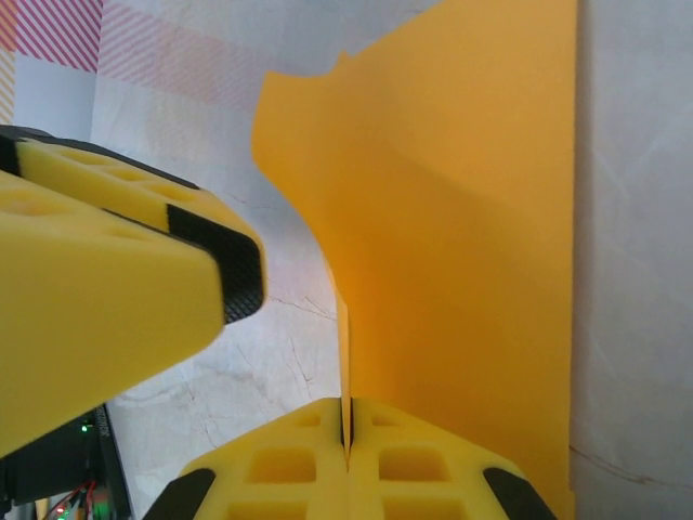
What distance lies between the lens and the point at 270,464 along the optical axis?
0.070 meters

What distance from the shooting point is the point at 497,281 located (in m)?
0.086

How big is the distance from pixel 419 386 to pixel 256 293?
4.7 cm

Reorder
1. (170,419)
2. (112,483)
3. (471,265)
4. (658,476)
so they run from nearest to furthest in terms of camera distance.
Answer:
(658,476), (471,265), (170,419), (112,483)

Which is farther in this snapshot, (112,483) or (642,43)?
(112,483)

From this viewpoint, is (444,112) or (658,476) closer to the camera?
(658,476)

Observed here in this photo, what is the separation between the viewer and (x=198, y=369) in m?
0.217

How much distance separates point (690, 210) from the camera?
0.063m

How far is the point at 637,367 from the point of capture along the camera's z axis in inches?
2.67

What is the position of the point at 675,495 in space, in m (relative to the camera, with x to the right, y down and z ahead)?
(0.050, 0.035, 0.064)

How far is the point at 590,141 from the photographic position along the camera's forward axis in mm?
74

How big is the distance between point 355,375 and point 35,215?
8.5 cm

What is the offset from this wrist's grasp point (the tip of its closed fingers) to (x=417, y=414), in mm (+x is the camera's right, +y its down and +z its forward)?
(17, 2, 10)

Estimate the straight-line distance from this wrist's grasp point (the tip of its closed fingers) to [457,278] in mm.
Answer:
39

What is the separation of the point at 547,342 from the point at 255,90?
14.8cm

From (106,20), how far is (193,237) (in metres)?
0.486

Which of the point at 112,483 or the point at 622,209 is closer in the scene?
the point at 622,209

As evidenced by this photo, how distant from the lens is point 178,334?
0.210 ft

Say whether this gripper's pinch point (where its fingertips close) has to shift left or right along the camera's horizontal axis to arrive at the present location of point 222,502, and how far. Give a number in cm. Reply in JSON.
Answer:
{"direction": "left", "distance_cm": 1.7}

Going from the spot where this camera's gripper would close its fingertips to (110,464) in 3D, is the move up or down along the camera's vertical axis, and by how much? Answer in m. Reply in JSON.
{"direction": "down", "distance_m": 0.134}

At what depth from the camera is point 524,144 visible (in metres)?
0.082

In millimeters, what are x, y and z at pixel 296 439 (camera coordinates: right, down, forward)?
(-8, 30, 72)

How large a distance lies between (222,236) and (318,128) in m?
0.066

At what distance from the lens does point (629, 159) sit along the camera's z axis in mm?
69

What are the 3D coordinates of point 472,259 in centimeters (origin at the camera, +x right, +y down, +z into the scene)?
(2.8, 0.0, 9.1)

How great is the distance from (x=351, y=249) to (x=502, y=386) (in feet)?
0.181

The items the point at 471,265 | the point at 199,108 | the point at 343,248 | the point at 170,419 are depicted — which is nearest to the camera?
the point at 471,265
